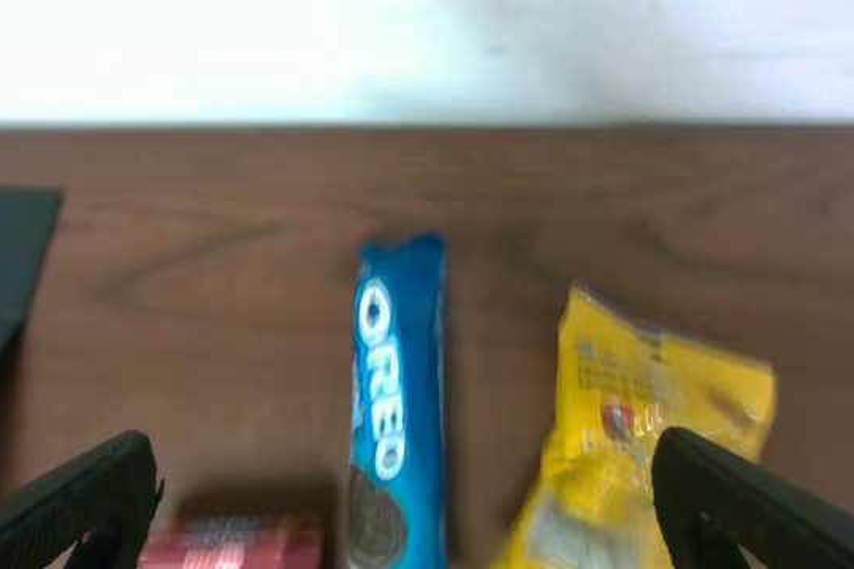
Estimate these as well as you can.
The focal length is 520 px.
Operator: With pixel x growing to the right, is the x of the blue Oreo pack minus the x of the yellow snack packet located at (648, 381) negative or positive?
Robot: Negative
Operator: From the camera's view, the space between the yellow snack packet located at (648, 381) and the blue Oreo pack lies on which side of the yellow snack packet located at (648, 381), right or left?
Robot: Left
